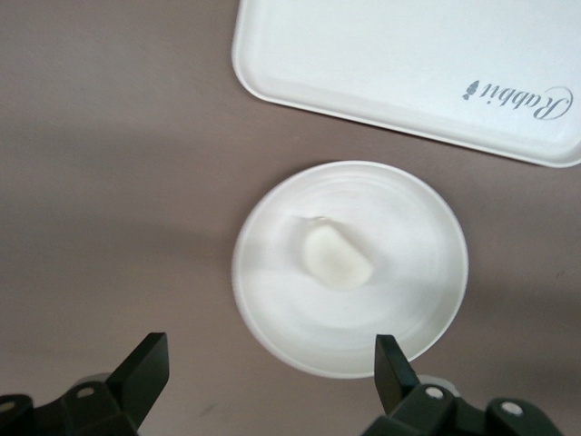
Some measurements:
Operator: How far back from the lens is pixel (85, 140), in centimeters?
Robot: 30.9 cm
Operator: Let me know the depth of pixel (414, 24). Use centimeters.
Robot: 27.3 cm
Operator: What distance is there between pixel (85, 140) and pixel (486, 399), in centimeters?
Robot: 45.8 cm
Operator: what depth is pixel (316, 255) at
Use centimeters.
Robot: 31.8 cm
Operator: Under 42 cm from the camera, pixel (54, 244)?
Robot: Yep
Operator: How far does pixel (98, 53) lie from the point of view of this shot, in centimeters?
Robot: 29.1 cm
